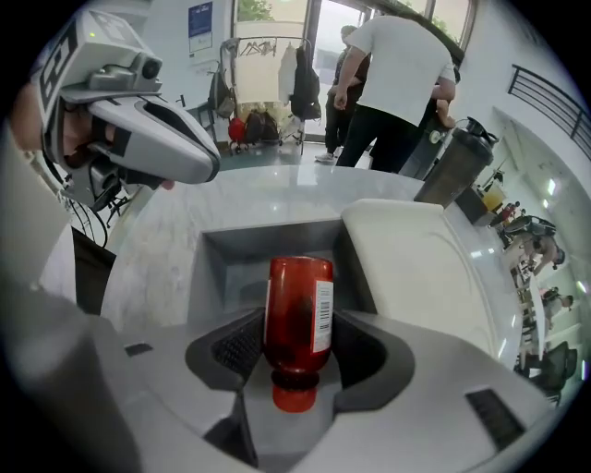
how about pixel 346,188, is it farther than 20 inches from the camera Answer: no
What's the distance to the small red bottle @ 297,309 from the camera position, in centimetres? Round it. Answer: About 8 centimetres.
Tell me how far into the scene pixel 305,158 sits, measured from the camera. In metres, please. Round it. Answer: 1.94 metres from the camera.
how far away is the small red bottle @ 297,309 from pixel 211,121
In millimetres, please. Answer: I get 2285 millimetres.
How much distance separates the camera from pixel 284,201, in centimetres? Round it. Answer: Pixel 284,201 sits about 22 centimetres away.
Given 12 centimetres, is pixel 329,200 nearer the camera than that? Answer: no
